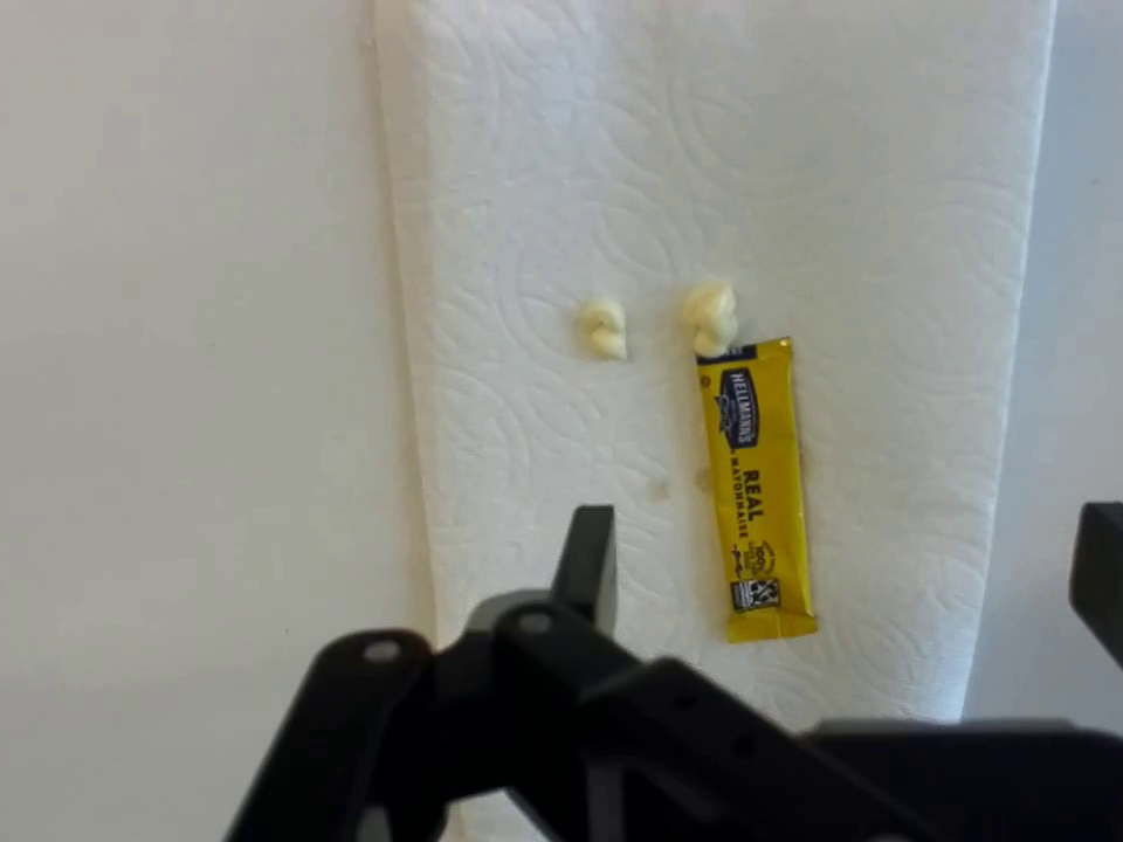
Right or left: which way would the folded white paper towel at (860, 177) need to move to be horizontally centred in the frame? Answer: left
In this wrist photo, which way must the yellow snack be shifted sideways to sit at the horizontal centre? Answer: left
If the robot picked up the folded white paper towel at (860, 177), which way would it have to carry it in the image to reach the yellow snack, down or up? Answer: down
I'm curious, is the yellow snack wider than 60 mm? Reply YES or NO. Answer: NO.
